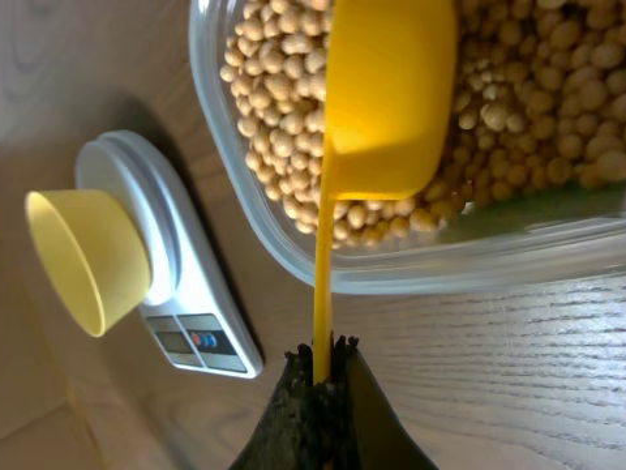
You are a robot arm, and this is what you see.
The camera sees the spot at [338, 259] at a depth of fourteen centimetres.
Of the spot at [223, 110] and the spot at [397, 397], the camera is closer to the spot at [223, 110].
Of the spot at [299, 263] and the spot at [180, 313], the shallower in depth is the spot at [299, 263].
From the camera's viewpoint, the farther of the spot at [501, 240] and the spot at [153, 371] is the spot at [153, 371].
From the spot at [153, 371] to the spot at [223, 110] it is forty-six centimetres.
